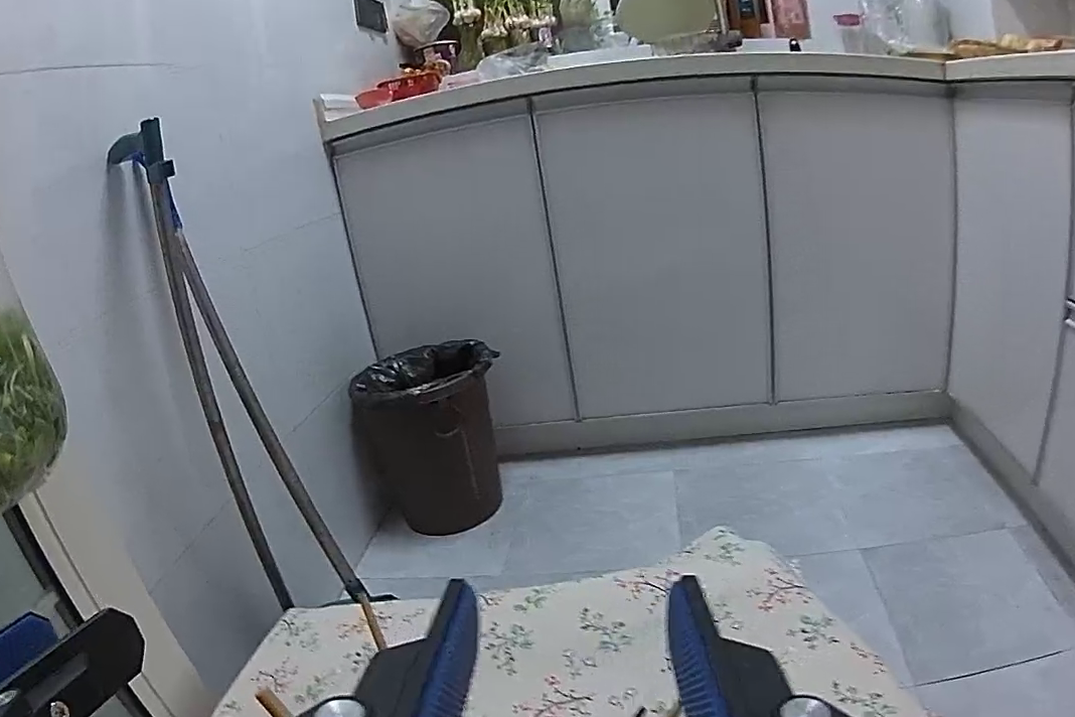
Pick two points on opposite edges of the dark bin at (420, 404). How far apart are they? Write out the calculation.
Real size: about 35.9 cm
Edges: (418, 349), (463, 529)
Size in pixels = sqrt((463 - 418)^2 + (529 - 349)^2) = 186 px
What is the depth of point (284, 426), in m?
0.897
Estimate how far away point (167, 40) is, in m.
0.558
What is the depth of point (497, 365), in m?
1.235
